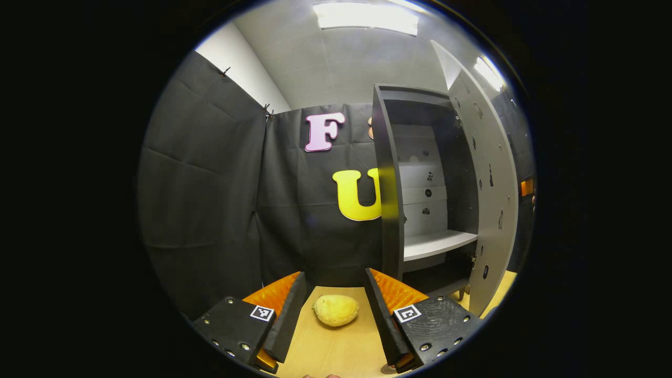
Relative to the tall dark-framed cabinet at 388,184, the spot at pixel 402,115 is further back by 0.100 metres.
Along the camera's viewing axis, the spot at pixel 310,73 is 2.008 metres out.
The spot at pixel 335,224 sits 0.902 metres from the camera.
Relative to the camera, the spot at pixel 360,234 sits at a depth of 0.869 metres.
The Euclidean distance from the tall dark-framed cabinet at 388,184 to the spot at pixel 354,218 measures 0.411 metres.
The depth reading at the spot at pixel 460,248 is 0.540 metres.
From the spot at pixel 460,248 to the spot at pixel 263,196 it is 1.171 metres.
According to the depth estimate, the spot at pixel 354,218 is 0.880 metres from the camera.
